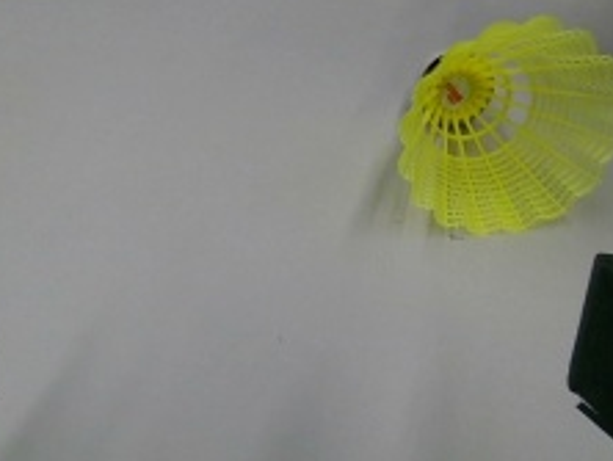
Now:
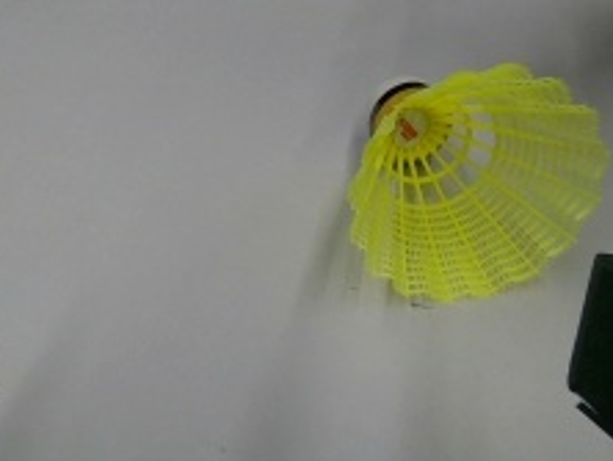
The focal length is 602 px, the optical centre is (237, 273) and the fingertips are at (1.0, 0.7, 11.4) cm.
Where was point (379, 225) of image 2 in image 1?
[424, 168]
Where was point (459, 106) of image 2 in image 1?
[500, 69]
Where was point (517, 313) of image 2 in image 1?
[544, 248]
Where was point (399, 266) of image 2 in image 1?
[440, 203]
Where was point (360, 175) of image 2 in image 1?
[409, 115]
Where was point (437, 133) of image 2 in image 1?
[480, 97]
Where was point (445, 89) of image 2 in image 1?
[487, 48]
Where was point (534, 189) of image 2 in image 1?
[564, 140]
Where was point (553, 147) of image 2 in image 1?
[582, 100]
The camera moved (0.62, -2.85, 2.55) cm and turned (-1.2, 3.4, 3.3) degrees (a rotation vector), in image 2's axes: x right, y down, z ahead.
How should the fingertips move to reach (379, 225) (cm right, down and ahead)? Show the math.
Match in image 1: (424, 168)
Lens distortion: small
Corrected for the turn = (424, 168) rotated by (1.2, -3.4, -3.3) degrees = (380, 147)
Disparity in y = 147 − 225 = -78 px
Pixels from centre = 147 − 273 = -126 px
Depth = (focal length × move down − pixels from centre × move ahead) / disparity = (602 × (-2.85) − (-126) × 2.55) / (-78) = (-1715.7 − (-321.3)) / (-78) = -1394.4 / (-78) = 17.9 cm
Right of the camera = (x − centre x) × depth / focal length = (379 − 237) × 17.9 / 602 = 4.2 cm
Down from the camera = (y − centre y) × depth / focal length = (225 − 273) × 17.9 / 602 = -1.4 cm
From the fingertips = (right, down, depth) − fingertips = (4.2, -1.4, 17.9) − (1.0, 0.7, 11.4) = (3.2, -2.1, 6.5) cm
Would the fingertips close on that exact spot? no
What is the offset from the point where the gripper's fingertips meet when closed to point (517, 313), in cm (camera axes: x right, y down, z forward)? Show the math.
Match in image 1: (544, 248)
Lens distortion: small
Corrected for the turn = (544, 248) rotated by (1.2, -3.4, -3.3) degrees = (498, 220)
Disparity in y = 220 − 313 = -93 px
Pixels from centre = 220 − 273 = -53 px
Depth = (focal length × move down − pixels from centre × move ahead) / disparity = (602 × (-2.85) − (-53) × 2.55) / (-93) = (-1715.7 − (-135.15)) / (-93) = -1580.55 / (-93) = 17.0 cm
Right of the camera = (x − centre x) × depth / focal length = (517 − 237) × 17.0 / 602 = 7.9 cm
Down from the camera = (y − centre y) × depth / focal length = (313 − 273) × 17.0 / 602 = 1.1 cm
From the fingertips = (right, down, depth) − fingertips = (7.9, 1.1, 17.0) − (1.0, 0.7, 11.4) = (6.9, 0.4, 5.6) cm
Would the fingertips close on that exact spot? no
